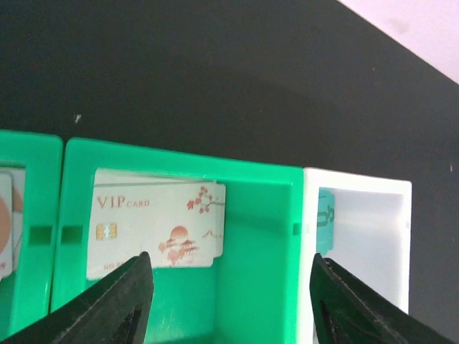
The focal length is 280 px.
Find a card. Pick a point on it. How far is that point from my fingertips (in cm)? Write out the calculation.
Where the fingertips would meet: at (232, 271), depth ≈ 9.6 cm
Card: at (5, 177), depth ≈ 14.6 cm
Ahead = object depth − fingertip depth = 14.6 − 9.6 = 5.0 cm
Right of the fingertips ≈ -11.8 cm
Down from the fingertips ≈ -3.1 cm
Distance = √(ahead² + right² + down²) = √(5.0² + (-11.8)² + (-3.1)²) = 13.2 cm
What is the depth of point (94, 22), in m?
0.178
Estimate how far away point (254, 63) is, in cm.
24.2
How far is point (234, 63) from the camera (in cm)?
23.2
